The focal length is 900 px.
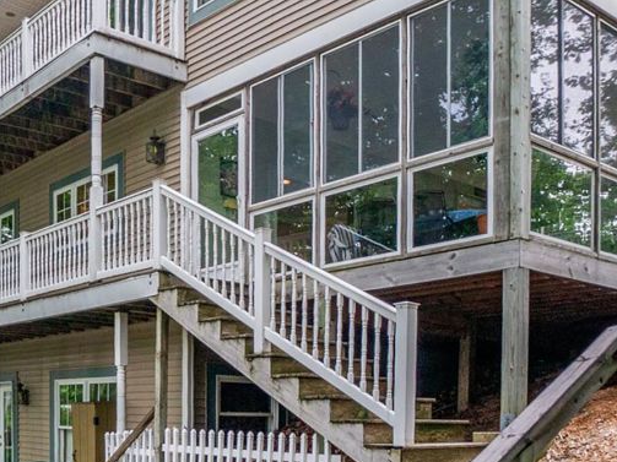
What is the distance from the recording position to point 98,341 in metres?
13.1

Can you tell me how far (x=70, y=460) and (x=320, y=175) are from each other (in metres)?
7.03

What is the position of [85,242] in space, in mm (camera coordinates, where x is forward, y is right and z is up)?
(10517, -2629, -118)

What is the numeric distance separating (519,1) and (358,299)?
2744 millimetres

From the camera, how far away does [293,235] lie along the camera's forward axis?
956 centimetres

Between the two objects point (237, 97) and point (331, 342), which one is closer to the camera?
point (331, 342)

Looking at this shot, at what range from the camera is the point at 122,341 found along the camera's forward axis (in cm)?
1009

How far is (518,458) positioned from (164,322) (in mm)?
6530

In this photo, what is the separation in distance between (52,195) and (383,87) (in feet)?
25.7

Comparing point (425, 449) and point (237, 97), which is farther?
point (237, 97)

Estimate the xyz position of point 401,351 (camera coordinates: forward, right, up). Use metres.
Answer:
(6.83, 0.66, -0.85)

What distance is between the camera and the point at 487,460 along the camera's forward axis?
3.62m

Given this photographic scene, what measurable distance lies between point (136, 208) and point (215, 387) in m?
2.55

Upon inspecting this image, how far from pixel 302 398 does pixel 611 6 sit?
4577 millimetres

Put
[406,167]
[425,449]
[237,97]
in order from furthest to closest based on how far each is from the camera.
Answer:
[237,97] → [406,167] → [425,449]

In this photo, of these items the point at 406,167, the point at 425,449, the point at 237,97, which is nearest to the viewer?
the point at 425,449

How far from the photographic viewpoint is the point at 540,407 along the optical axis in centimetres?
377

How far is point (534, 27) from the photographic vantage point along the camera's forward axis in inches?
297

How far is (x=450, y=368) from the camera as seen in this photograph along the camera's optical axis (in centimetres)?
1092

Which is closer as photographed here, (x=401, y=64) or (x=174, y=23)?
(x=401, y=64)

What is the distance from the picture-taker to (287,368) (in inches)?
312

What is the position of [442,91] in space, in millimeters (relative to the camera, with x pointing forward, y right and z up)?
(7969, 1166, 1244)

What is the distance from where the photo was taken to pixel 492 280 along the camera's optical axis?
773 centimetres
